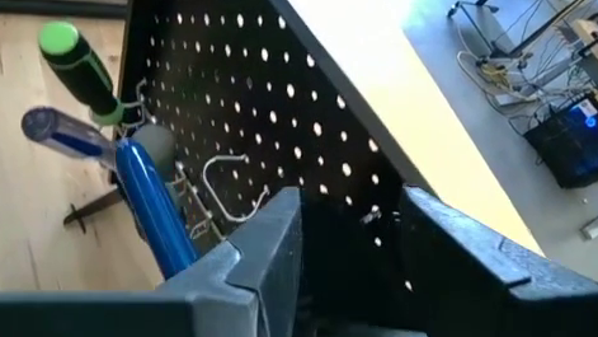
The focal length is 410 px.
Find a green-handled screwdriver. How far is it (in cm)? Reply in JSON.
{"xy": [79, 62], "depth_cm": 25.2}
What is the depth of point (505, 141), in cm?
263.5
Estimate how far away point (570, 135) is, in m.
2.616
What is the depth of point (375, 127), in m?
0.184
